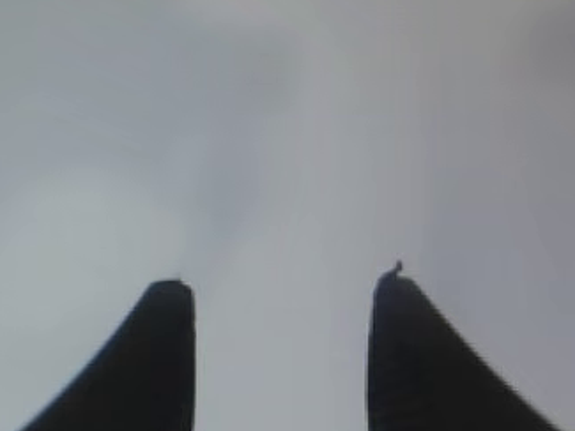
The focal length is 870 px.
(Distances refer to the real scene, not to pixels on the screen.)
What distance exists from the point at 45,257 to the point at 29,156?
3.5 cm

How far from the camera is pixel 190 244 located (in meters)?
0.30

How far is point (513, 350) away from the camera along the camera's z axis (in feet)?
0.98

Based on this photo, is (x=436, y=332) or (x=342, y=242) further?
(x=342, y=242)

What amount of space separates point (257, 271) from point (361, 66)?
79 millimetres

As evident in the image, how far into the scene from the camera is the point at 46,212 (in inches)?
11.77

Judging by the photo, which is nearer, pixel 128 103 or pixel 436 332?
pixel 436 332

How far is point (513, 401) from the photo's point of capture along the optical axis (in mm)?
91

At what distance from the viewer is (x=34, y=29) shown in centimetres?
29.7

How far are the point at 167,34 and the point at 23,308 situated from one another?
0.346ft

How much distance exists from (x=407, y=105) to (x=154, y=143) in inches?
3.46

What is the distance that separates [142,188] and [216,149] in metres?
0.03

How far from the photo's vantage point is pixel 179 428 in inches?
4.28

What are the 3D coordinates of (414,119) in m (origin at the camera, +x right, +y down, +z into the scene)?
(0.044, -0.033, 0.296)

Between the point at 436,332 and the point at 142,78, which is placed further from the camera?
the point at 142,78

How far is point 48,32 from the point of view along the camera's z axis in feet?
0.97

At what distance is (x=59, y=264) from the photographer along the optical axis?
0.982 ft

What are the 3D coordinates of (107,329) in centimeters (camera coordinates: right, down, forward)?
(-6.1, 3.8, 30.0)

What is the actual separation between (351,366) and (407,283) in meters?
0.03

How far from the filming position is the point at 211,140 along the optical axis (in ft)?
0.98

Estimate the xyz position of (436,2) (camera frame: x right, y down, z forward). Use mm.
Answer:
(51, -73, 295)
